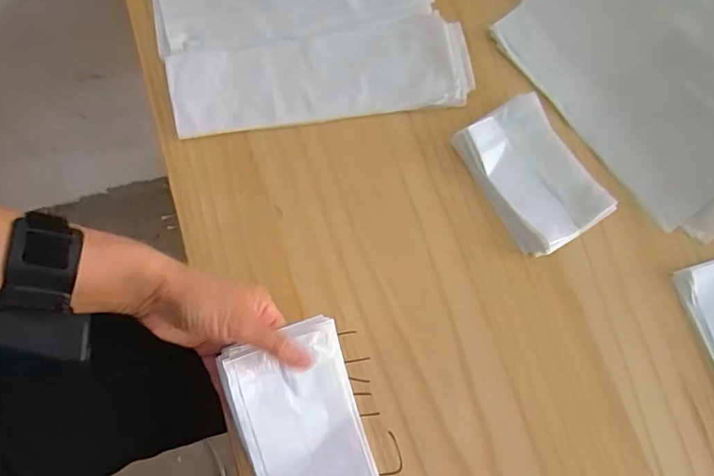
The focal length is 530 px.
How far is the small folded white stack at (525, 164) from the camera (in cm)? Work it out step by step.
Edges: (491, 112), (576, 238)
Physical size ~ 13.1 cm
Apparent size = sqrt((576 - 491)**2 + (238 - 112)**2) = 152 px
Depth = focal length * physical size / apparent size = 530 * 13.1 / 152 = 45.7 cm
